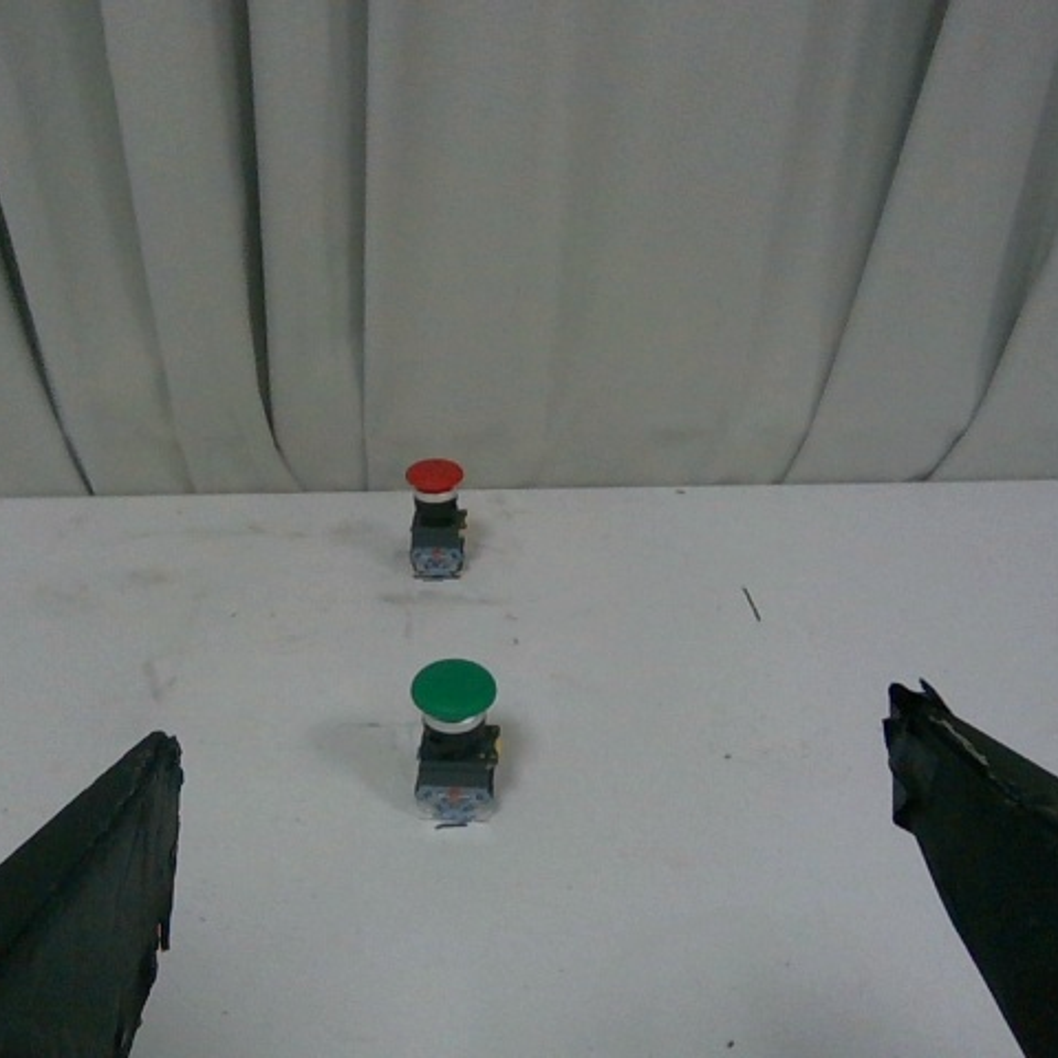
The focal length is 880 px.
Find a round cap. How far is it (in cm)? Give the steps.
Location: (455, 688)
Endpoints: (411, 691), (494, 691)
Size in pixels = 494 − 411 = 83 px
Real size ≈ 3.8 cm
Depth = focal length × real size / size in pixels = 880 × 3.8 / 83 = 40.3 cm
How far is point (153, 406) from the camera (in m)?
0.663
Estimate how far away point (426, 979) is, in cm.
35.2
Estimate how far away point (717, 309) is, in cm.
60.6
